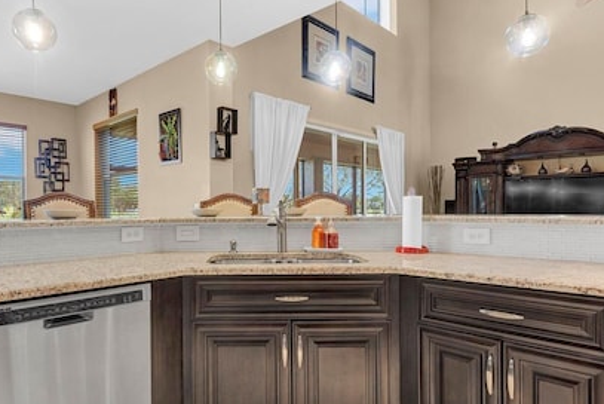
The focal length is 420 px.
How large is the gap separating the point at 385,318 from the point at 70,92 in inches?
218

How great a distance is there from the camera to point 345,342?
1.72 m

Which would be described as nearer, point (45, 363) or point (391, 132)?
point (45, 363)

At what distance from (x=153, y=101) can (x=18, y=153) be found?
2.46 meters

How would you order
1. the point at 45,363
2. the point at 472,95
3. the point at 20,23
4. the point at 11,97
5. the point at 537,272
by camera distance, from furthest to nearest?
1. the point at 472,95
2. the point at 11,97
3. the point at 20,23
4. the point at 537,272
5. the point at 45,363

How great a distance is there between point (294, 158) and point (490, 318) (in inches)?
136

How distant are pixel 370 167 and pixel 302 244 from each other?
4.11 metres

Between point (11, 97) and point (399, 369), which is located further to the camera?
point (11, 97)

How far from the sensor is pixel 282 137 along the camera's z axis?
15.3ft

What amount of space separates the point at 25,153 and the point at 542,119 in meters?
7.58

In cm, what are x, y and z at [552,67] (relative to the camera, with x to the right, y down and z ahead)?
(368, -199, 672)

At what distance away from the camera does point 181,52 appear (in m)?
4.34

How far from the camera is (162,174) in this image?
463 cm

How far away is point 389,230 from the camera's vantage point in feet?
7.75

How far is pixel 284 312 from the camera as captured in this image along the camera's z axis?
1.71m

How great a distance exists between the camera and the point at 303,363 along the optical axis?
67.3 inches

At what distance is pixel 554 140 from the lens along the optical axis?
624cm

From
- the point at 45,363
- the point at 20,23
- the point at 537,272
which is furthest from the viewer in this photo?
the point at 20,23

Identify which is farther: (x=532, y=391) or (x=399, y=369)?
(x=399, y=369)

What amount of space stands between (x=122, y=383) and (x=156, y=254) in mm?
821

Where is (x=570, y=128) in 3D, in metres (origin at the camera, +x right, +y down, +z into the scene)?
(3.60, -0.98, 6.12)

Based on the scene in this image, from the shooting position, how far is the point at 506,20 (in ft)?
23.4

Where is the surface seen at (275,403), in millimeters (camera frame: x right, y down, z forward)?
(-116, 824, 1701)
